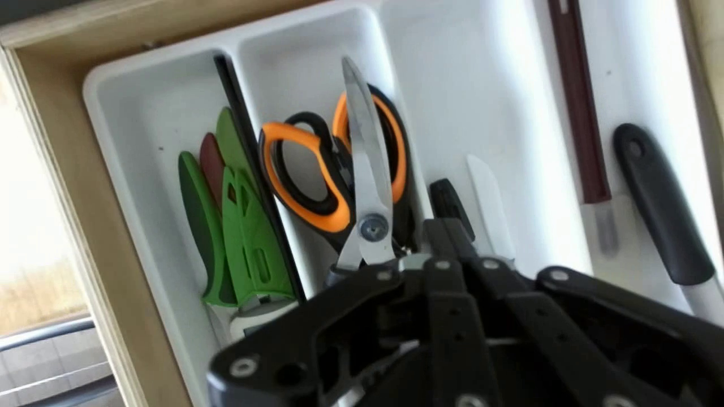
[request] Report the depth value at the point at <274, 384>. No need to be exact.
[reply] 9 centimeters
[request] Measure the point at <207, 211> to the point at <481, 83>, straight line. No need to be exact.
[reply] 22 centimeters
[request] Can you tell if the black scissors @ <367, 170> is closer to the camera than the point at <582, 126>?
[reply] yes
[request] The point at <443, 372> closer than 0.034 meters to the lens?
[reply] no
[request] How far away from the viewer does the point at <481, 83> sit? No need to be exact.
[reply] 30 centimeters
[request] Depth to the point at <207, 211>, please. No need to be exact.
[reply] 30 centimeters
